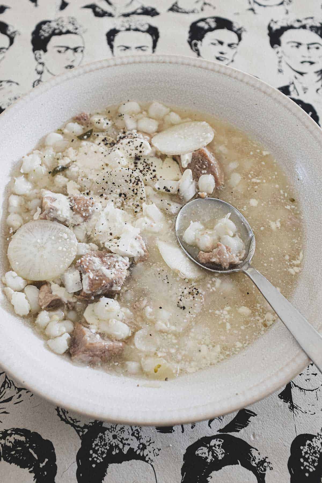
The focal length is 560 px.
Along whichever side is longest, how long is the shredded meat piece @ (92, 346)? about 0.030 meters
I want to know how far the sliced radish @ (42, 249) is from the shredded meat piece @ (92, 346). about 0.073 meters
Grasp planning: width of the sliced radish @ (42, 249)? about 0.046 meters
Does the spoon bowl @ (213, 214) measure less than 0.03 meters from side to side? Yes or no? no
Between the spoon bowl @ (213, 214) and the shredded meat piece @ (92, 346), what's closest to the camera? the shredded meat piece
